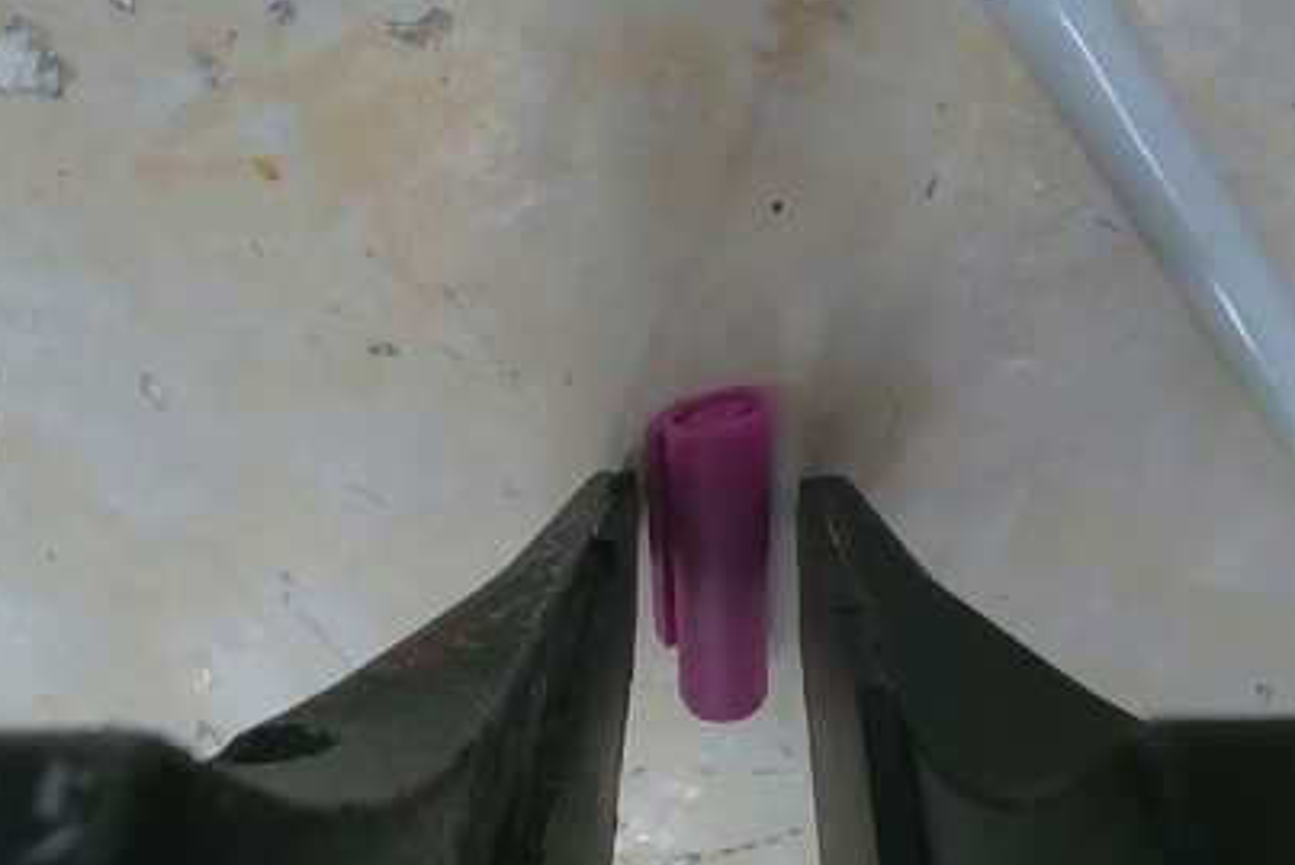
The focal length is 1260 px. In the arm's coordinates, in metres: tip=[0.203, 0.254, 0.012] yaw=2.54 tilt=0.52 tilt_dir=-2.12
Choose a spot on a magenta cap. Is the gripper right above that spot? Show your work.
Magenta cap: pixel (711, 438)
Spot straight below the gripper: (720, 489)
Gap right in the picture ≈ 0.000 m
Gap up in the picture ≈ 0.011 m
Picture right, in the arm's axes = (cos(yaw), sin(yaw)) = (cos(2.54), sin(2.54)) = (-0.824, 0.566)
Picture up, in the arm's axes = (-sin(yaw), cos(yaw)) = (-0.566, -0.824)
Move = gap right × picture right + gap up × picture up = 0.000 × (-0.824, 0.566) + 0.011 × (-0.566, -0.824) = (-0.006, -0.009) m
Goal = tip + move = (0.203, 0.254) + (-0.006, -0.009) = (0.197, 0.245) m
Distance to move = √((-0.006)² + (-0.009)²) = 0.011 m
Lined up (within 0.02 m)? 0.011 < 0.02, so yes
